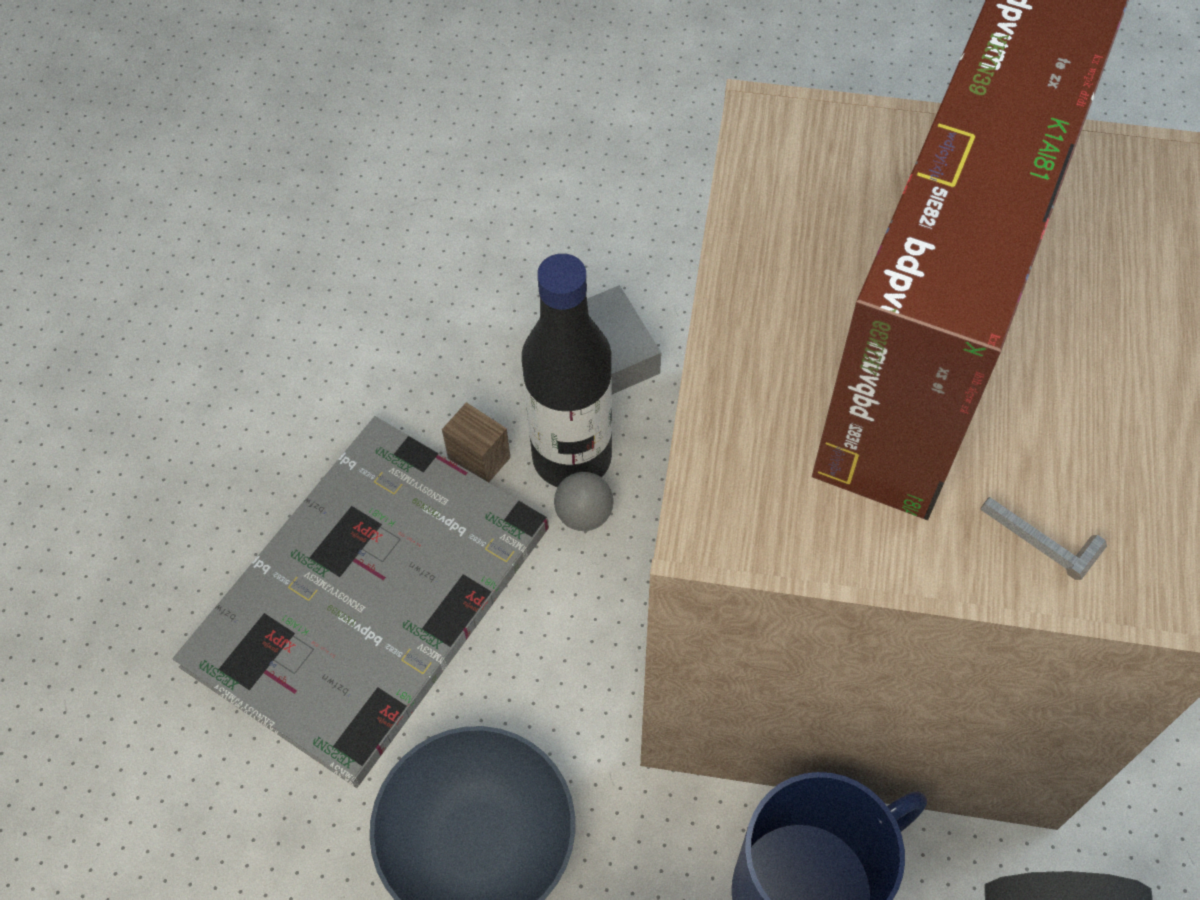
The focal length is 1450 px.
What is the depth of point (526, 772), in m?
0.951
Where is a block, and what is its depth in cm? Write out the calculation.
Location: (476, 442)
Edges: (447, 424), (506, 462)
Size in pixels = √((506 − 447)² + (462 − 424)²) = 70 px
Physical size ≈ 5.4 cm
Depth = focal length × physical size / size in pixels = 1450 × 5.4 / 70 = 111.9 cm
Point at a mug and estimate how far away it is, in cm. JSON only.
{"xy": [824, 842], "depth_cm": 94.3}
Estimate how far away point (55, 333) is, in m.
1.143
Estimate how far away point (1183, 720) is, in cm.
98.4
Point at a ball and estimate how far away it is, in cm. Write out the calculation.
Location: (583, 501)
Edges: (554, 501), (612, 501)
Size in pixels = 612 − 554 = 58 px
Physical size ≈ 4.1 cm
Depth = focal length × physical size / size in pixels = 1450 × 4.1 / 58 = 102.5 cm
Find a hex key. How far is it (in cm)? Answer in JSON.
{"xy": [1047, 544], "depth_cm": 69.1}
